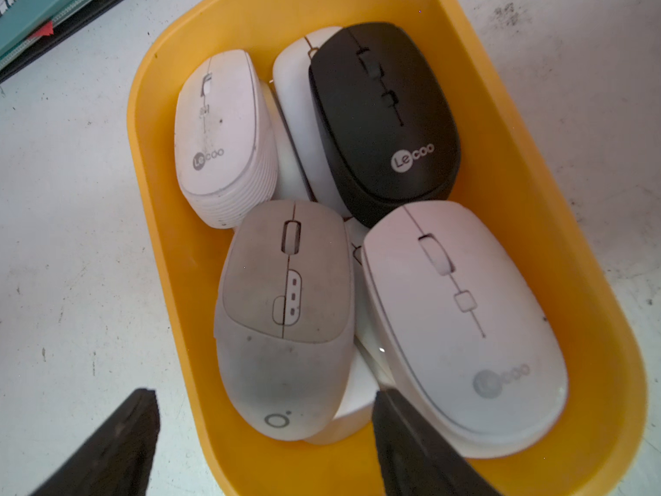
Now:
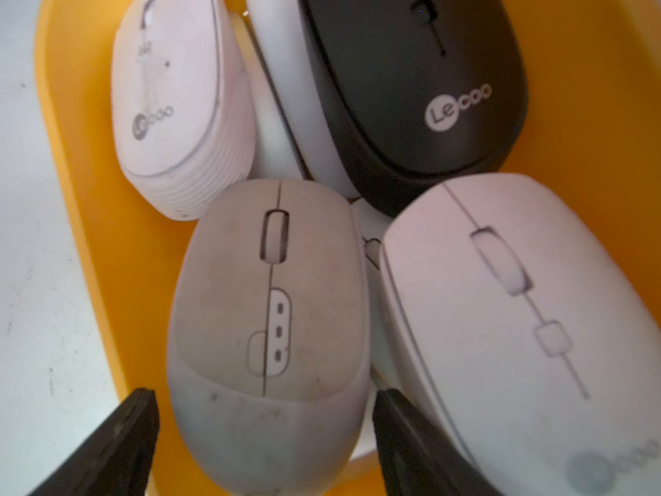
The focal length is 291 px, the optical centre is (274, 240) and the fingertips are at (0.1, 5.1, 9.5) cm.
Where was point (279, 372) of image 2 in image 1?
[292, 322]
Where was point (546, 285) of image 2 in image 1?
[463, 270]
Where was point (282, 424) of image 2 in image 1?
[293, 358]
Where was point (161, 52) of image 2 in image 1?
[216, 112]
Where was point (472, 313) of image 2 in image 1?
[420, 289]
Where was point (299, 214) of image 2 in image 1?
[308, 223]
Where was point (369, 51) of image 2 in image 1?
[355, 120]
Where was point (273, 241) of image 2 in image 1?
[290, 240]
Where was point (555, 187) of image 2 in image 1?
[475, 210]
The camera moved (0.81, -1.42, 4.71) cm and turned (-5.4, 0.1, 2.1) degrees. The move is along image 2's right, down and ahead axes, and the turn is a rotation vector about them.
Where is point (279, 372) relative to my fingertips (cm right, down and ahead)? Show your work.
Match in image 1: (292, 322)
Lens distortion: small
Without the rotation = (292, 322) rotated by (5.4, -0.1, -2.1) degrees = (294, 292)
Disparity in y = 292 - 372 = -80 px
Pixels from centre = 292 - 240 = 52 px
Depth = (focal length * move down - pixels from centre * move ahead) / disparity = (291 * (-1.42) - 52 * 4.71) / (-80) = (-413.22 - 244.92) / (-80) = -658.14 / (-80) = 8.2 cm
Right of the camera ≈ 0.1 cm
Down from the camera ≈ 3.5 cm
Offset = (right, down, depth) - fingertips = (0.1, 3.5, 8.2) - (0.1, 5.1, 9.5) = (0.0, -1.6, -1.3) cm
Would closing now pinch that exact spot? no
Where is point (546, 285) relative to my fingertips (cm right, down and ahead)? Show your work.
Match in image 1: (463, 270)
Lens distortion: small
Without the rotation = (463, 270) rotated by (5.4, -0.1, -2.1) degrees = (462, 236)
Disparity in x = 462 - 546 = -84 px
Pixels from centre = 462 - 274 = 188 px
Depth = (focal length * move right - pixels from centre * move ahead) / disparity = (291 * 0.81 - 188 * 4.71) / (-84) = (235.71 - 885.48) / (-84) = -649.77 / (-84) = 7.7 cm
Right of the camera = (x - centre x) * depth / focal length = (546 - 274) * 7.7 / 291 = 7.2 cm
Down from the camera = (y - centre y) * depth / focal length = (285 - 240) * 7.7 / 291 = 1.2 cm
Offset = (right, down, depth) - fingertips = (7.2, 1.2, 7.7) - (0.1, 5.1, 9.5) = (7.1, -3.9, -1.8) cm
Would closing now pinch that exact spot? no
